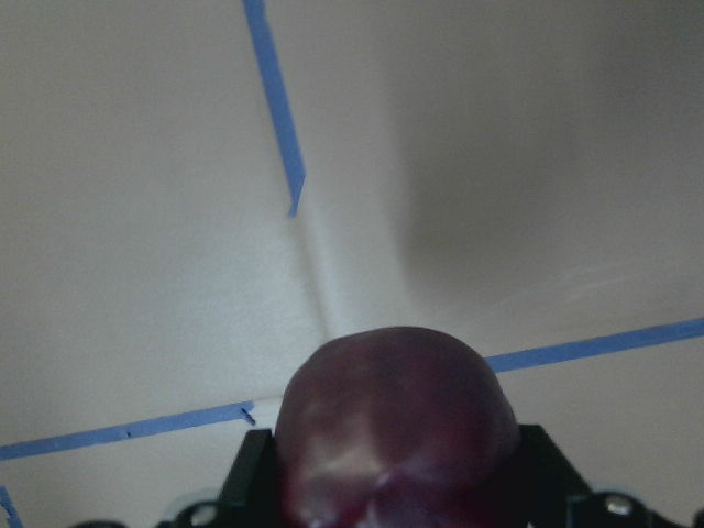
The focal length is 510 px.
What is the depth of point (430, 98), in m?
0.249
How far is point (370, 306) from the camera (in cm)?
28.1
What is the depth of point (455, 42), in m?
0.241
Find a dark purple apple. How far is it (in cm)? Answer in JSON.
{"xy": [397, 428], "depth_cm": 12.0}
